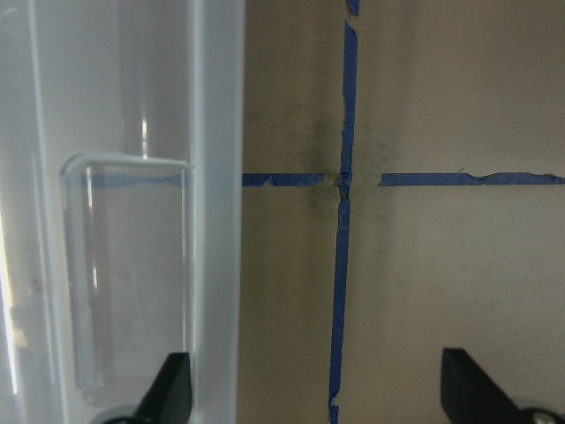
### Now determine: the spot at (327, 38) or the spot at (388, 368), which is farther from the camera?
the spot at (388, 368)

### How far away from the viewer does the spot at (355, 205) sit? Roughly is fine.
327 mm

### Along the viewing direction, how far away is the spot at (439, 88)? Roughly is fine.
313 mm

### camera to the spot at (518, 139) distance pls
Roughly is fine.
329 mm

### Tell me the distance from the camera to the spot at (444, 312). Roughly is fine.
358 mm

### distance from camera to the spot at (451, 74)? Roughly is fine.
312 mm

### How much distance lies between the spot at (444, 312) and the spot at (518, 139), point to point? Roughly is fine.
158 mm

